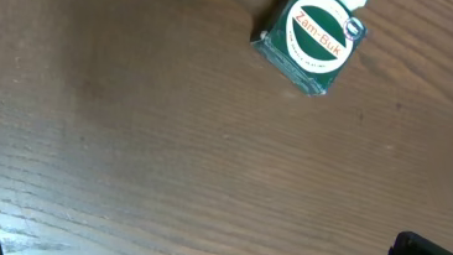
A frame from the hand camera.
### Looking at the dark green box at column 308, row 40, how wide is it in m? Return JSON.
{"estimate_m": 0.062}

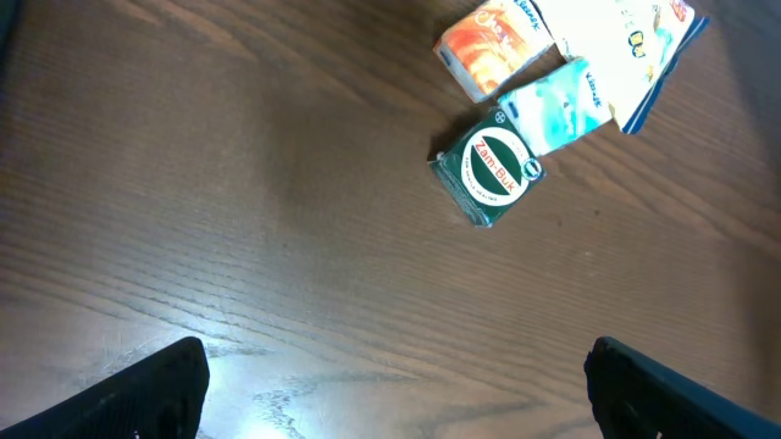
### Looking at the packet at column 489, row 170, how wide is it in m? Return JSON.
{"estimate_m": 0.064}

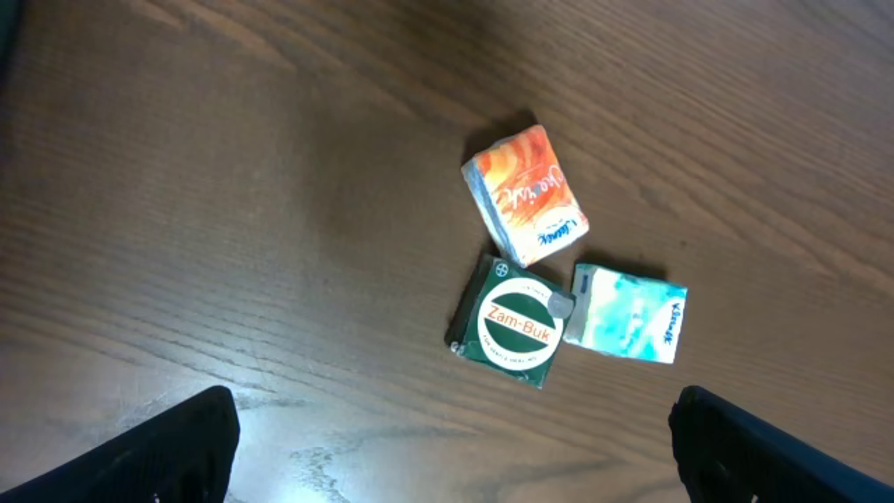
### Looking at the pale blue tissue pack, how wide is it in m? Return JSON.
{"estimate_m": 0.052}

